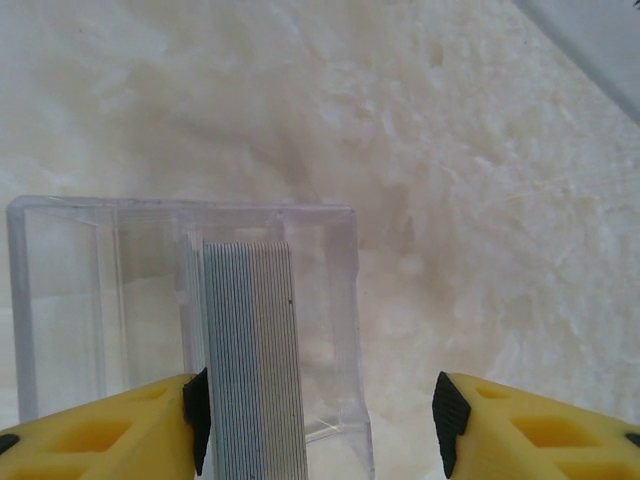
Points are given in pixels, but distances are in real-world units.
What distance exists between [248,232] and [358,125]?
0.084 m

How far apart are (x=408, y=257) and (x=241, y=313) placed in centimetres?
14.2

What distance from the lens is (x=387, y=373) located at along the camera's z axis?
0.206 metres

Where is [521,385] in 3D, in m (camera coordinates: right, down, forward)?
(0.136, 0.095, 0.263)

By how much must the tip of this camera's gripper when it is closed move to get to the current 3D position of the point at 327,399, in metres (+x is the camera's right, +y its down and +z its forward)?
(0.003, 0.039, 0.094)

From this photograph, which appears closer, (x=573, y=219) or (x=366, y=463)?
(x=366, y=463)

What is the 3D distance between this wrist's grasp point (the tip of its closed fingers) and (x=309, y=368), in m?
0.092

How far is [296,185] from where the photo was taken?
0.185 m

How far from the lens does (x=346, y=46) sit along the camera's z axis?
0.671 feet

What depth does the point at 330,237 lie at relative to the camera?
193 millimetres

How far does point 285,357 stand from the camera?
10.0cm

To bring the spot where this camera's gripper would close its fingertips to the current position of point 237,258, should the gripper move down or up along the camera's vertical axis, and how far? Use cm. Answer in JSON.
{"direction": "up", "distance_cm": 3.2}

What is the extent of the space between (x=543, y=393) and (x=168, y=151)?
0.288 meters

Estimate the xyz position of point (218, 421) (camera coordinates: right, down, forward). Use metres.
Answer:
(-0.023, 0.040, 0.089)

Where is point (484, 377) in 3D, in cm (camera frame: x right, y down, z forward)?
(10.3, 8.3, 24.5)

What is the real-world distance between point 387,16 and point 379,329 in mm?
174

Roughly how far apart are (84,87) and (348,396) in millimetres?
173

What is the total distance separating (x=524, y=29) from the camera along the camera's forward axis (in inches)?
11.42

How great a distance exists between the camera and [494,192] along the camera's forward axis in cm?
26.0

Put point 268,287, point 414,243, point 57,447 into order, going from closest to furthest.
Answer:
point 57,447 < point 268,287 < point 414,243

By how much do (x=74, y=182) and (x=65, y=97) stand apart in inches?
1.21

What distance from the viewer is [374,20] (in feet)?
0.707

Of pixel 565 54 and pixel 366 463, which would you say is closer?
pixel 366 463

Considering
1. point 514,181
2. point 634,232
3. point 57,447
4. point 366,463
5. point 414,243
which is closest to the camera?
point 57,447

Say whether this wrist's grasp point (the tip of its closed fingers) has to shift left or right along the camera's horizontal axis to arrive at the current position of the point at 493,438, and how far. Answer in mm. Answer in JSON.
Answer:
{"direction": "right", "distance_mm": 28}

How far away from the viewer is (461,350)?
235 millimetres

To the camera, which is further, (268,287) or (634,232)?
(634,232)
